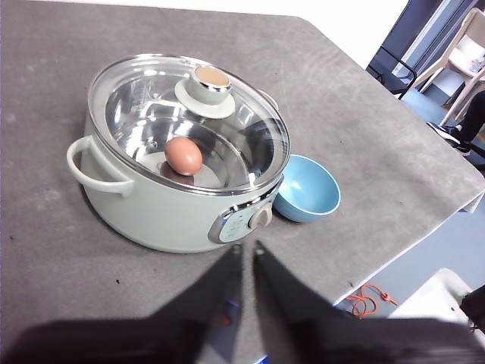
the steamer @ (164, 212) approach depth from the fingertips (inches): 7.8
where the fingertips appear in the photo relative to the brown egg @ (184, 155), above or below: below
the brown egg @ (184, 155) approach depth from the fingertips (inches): 11.8
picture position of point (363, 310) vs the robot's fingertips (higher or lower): lower
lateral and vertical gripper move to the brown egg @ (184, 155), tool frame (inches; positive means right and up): [-3.1, -1.9]
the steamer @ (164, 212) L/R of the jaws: left
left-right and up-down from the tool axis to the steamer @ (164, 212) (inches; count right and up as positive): [-3.3, -3.0]
